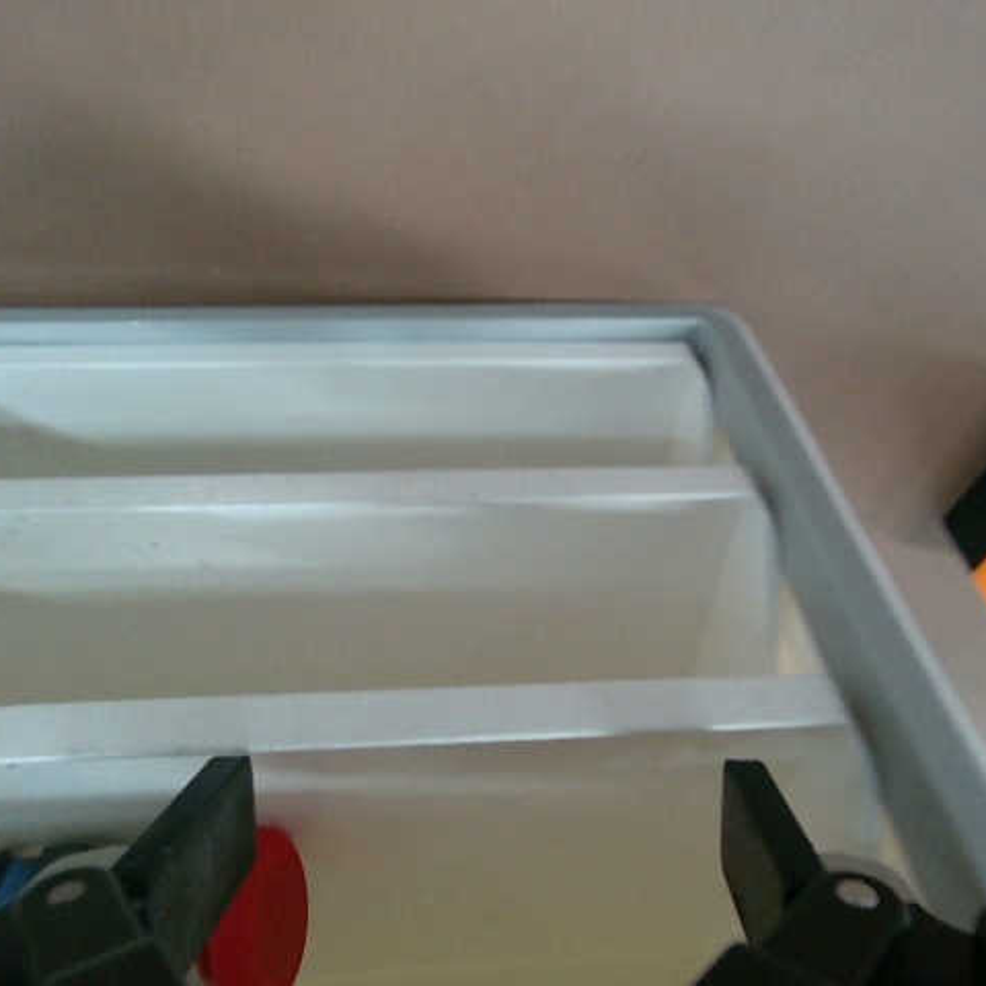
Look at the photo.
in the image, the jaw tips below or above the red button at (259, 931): Above
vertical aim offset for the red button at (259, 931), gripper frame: Down 0.030m
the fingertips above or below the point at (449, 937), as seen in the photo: Above
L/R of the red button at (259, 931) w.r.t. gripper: Left
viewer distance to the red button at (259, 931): 0.170m
